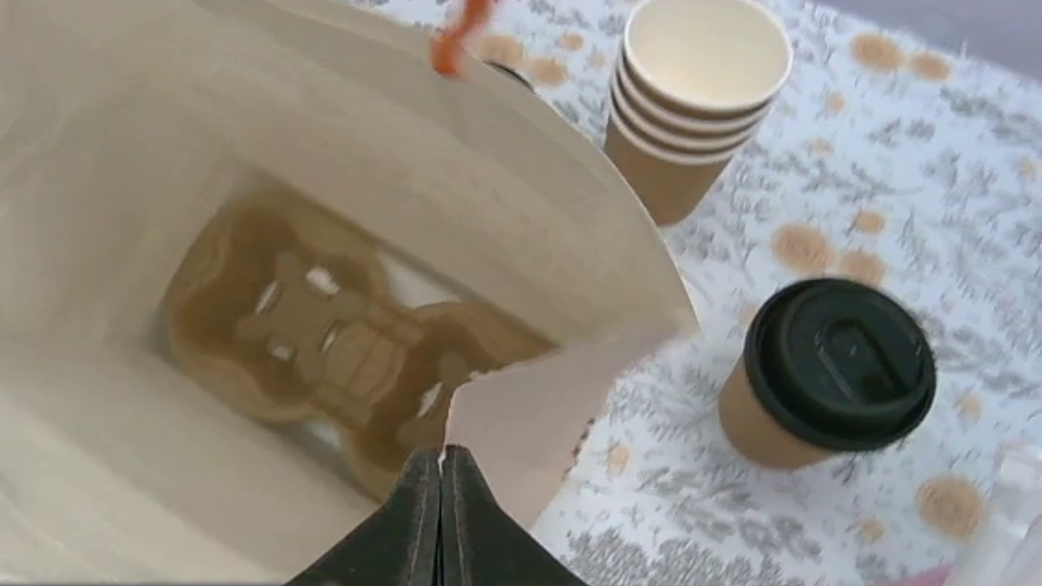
Input: What width must the gripper clear to close on the black lid seen at (x=838, y=360) (cm)?
Output: 8.7 cm
Input: Estimate, in the real 3D scene, the distance from the brown pulp cup tray seen at (x=286, y=323) to the black lid seen at (x=838, y=360). (in cm)
Output: 24.9 cm
Input: At what distance from the camera does the brown pulp cup tray seen at (x=286, y=323) appear (cm)?
Output: 28.1 cm
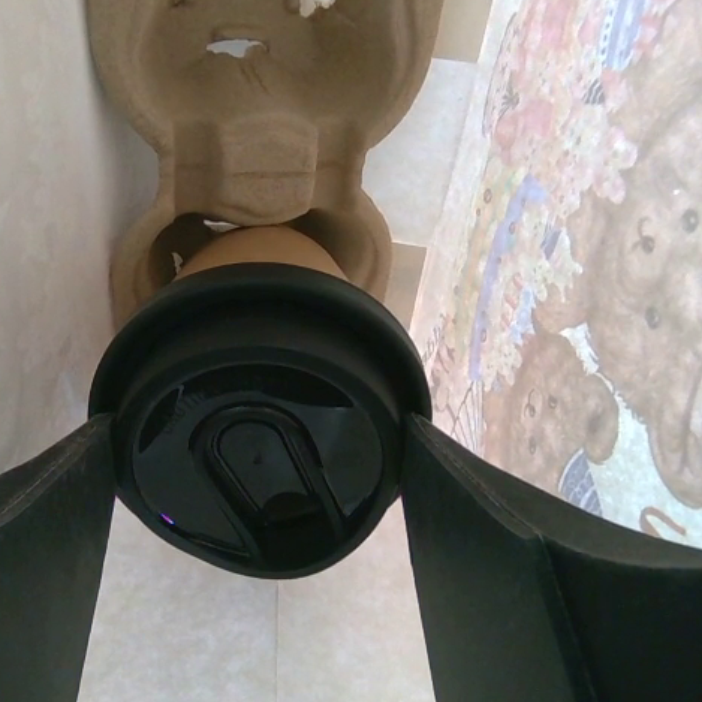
Input: At what distance from the camera does the black lid seen at (x=259, y=386) appear (cm)?
Output: 13.0 cm
